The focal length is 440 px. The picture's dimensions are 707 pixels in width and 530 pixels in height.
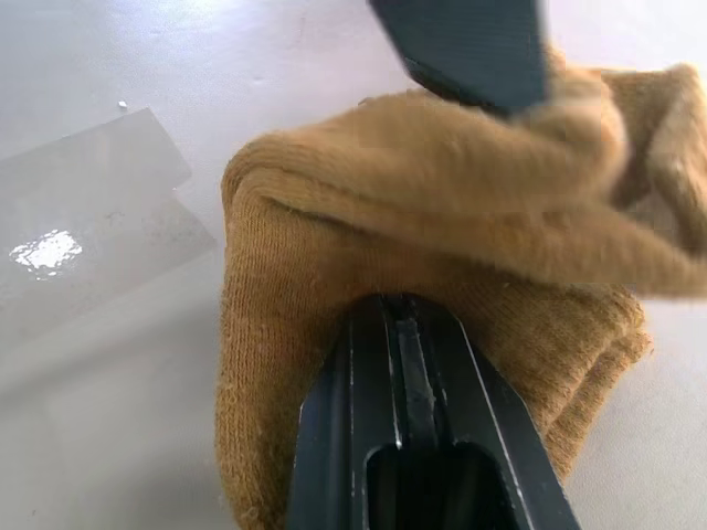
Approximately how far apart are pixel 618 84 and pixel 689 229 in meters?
0.030

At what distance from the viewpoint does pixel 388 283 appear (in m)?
0.089

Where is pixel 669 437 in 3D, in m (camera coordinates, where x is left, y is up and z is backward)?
(-0.071, -0.038, -0.094)

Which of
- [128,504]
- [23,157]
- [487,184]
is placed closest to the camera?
[487,184]

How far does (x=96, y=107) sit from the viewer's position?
0.133 meters

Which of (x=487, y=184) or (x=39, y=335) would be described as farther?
(x=39, y=335)

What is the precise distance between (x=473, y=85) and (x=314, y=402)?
52 mm

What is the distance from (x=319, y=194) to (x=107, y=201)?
7.3cm

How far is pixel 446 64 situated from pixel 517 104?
1.3 cm

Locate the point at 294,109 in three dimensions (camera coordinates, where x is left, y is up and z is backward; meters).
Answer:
(0.017, 0.049, -0.138)

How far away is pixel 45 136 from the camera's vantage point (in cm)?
12.7

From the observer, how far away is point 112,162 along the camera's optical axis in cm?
12.4

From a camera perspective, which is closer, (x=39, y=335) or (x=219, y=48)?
(x=39, y=335)

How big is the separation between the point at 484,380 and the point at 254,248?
4.7 centimetres

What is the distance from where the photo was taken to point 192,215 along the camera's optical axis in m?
0.117

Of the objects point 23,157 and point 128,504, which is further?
point 23,157

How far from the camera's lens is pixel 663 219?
6.5cm

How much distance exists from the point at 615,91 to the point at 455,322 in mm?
50

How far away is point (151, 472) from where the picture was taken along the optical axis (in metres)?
0.084

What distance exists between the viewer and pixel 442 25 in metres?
0.068

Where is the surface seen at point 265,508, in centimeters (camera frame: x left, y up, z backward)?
(1.3, -3.9, -6.8)

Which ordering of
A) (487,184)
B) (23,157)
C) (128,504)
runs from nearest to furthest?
1. (487,184)
2. (128,504)
3. (23,157)

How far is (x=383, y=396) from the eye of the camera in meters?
0.062
